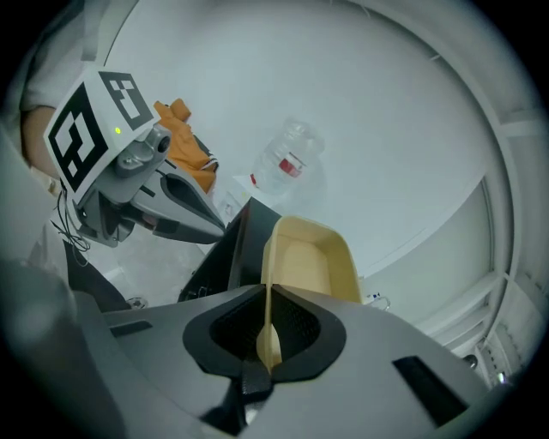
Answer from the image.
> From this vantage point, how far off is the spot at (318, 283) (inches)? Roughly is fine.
6
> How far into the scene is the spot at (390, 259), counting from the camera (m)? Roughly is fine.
0.83
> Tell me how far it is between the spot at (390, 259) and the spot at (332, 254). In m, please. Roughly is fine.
1.14
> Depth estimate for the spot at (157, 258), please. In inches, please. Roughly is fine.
32
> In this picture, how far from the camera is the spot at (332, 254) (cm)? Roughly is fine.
17
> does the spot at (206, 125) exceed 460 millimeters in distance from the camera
Yes
